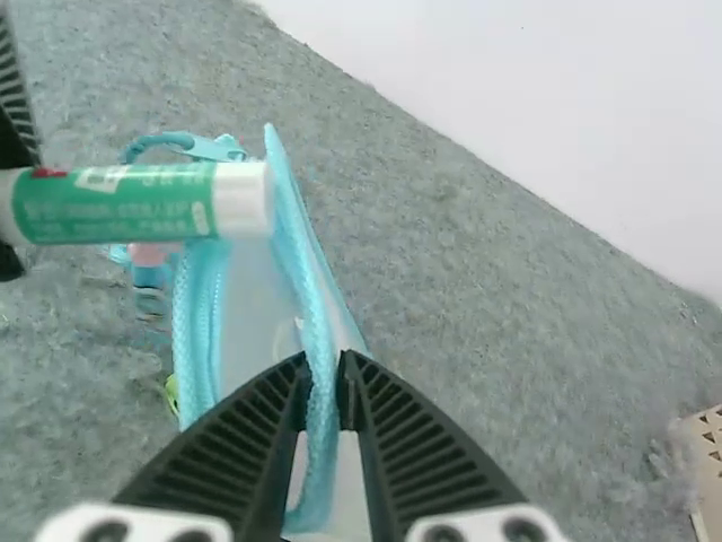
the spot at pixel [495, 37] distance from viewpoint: 0.46 metres.
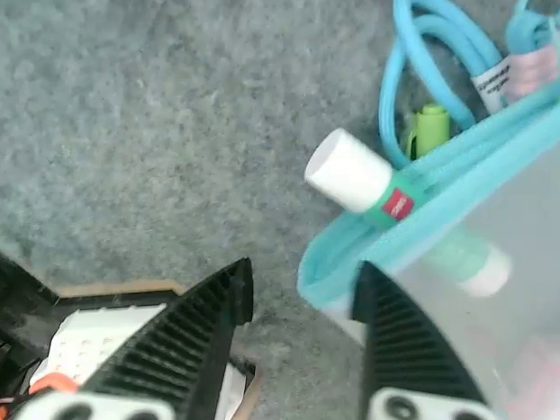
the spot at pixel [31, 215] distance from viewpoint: 0.18 metres.
